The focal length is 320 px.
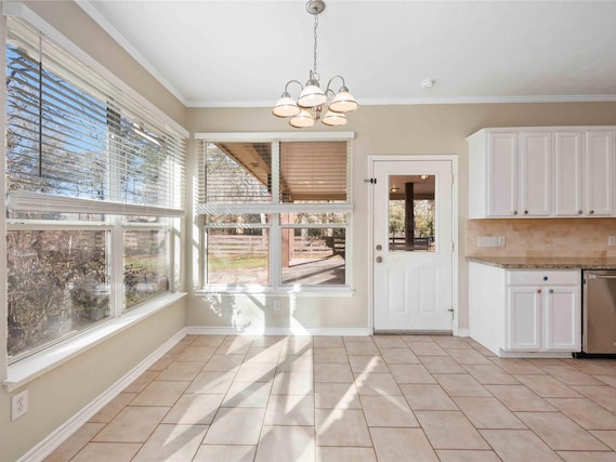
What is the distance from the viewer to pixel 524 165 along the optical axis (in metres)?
3.28

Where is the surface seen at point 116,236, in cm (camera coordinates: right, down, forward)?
(-147, 4, 240)

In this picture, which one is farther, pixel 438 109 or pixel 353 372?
pixel 438 109

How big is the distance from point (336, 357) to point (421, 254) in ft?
5.06

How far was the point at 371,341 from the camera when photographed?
11.4 feet

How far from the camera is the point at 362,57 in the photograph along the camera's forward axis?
2732 mm

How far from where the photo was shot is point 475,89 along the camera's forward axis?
3.38 metres

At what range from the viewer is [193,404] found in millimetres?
2218

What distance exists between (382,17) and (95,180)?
229 cm

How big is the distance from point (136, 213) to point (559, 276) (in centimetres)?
380

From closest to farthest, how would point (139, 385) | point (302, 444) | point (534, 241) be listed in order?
point (302, 444) → point (139, 385) → point (534, 241)

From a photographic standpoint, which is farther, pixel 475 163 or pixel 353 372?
pixel 475 163

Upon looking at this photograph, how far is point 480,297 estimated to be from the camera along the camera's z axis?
3437 millimetres

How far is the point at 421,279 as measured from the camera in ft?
12.0

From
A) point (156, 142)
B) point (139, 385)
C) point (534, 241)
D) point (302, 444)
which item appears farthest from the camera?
point (534, 241)

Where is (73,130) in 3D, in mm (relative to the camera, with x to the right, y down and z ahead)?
(-1470, -630, 1947)

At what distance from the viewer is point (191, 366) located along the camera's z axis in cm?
283

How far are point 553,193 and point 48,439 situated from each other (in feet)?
14.9

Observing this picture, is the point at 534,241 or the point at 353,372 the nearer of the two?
the point at 353,372

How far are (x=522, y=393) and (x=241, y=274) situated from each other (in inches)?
113

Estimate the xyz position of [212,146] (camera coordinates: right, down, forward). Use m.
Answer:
(-1.13, -1.00, 3.73)

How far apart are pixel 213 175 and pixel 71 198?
6.40 feet

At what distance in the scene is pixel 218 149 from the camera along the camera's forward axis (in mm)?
3718
